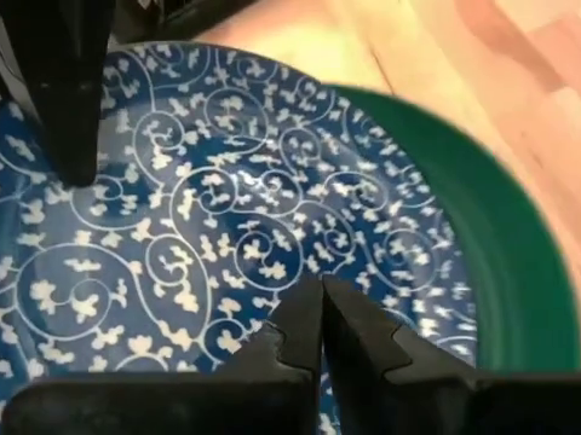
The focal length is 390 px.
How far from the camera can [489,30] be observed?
253 mm

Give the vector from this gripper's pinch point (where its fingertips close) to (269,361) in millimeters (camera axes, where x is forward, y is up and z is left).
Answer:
(-50, -2, 12)

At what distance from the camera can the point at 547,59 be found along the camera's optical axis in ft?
0.755

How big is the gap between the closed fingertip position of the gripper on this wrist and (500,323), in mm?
121

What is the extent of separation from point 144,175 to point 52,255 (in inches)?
1.72

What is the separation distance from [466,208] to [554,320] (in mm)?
67

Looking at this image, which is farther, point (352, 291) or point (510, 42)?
point (510, 42)

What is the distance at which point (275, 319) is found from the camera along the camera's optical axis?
7.6 cm

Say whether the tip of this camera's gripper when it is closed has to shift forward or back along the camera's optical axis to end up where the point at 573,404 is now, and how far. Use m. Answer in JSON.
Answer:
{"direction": "back", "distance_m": 0.074}

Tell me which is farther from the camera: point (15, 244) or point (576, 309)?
point (576, 309)

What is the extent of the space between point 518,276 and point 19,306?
0.675 feet

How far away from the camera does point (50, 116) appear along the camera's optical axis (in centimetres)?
13.9

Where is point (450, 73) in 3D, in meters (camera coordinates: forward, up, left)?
(0.251, 0.092, -0.102)

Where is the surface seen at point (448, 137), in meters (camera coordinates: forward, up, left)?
(0.233, 0.048, -0.093)

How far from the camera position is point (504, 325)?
0.183 m

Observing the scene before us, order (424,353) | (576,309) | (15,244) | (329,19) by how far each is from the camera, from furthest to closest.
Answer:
1. (329,19)
2. (576,309)
3. (15,244)
4. (424,353)

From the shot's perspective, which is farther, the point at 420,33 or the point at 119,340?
the point at 420,33

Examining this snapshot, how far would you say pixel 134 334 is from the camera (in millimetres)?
128

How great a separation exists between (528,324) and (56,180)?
209mm

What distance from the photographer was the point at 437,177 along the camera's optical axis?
225 millimetres

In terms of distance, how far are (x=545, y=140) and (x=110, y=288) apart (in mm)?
224

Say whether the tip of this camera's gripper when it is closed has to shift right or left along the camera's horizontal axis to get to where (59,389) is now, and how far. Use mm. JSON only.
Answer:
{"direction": "left", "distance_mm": 29}

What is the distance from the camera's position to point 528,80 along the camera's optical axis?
22.9cm

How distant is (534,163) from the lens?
0.209 meters

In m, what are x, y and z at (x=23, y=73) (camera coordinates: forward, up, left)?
(0.132, 0.049, 0.091)

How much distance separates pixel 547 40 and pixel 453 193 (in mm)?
114

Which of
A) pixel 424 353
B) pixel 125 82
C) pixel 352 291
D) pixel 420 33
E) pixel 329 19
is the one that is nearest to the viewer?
pixel 424 353
